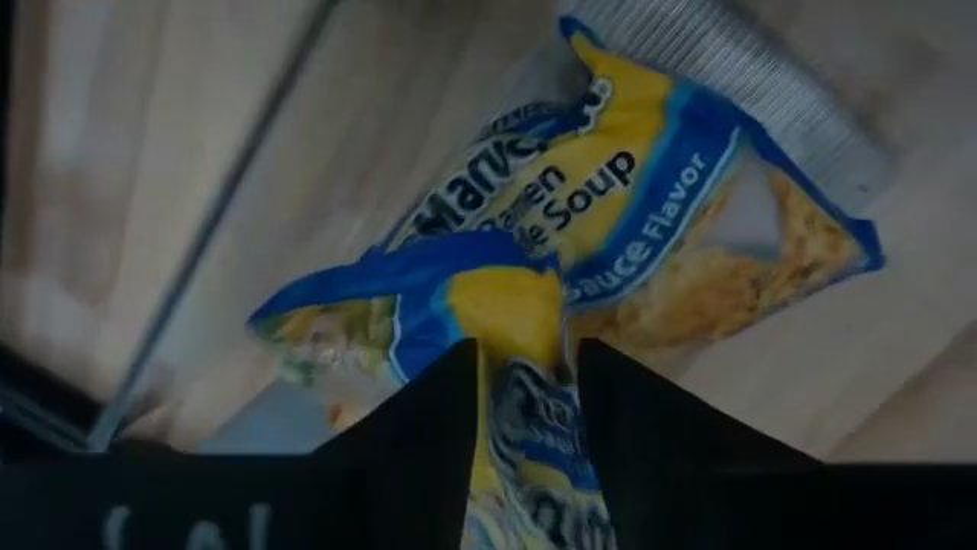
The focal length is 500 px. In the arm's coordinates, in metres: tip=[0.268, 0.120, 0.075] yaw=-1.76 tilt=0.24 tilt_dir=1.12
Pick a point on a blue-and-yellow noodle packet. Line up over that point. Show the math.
Blue-and-yellow noodle packet: pixel (525, 388)
Spot straight below the gripper: (537, 365)
Gap right in the image ≈ -0.002 m
Gap up in the image ≈ -0.002 m
Image right, in the arm's axes = (cos(yaw), sin(yaw)) = (cos(-1.76), sin(-1.76)) = (-0.188, -0.982)
Image up, in the arm's axes = (-sin(yaw), cos(yaw)) = (0.982, -0.188)
Move = gap right × image right + gap up × image up = -0.002 × (-0.188, -0.982) + (-0.002) × (0.982, -0.188) = (-0.002, 0.002) m
Target = tip + move = (0.268, 0.120) + (-0.002, 0.002) = (0.266, 0.122) m
Distance to move = √((-0.002)² + 0.002²) = 0.003 m
Lined up already (within 0.02 m)? 0.003 < 0.02, so yes
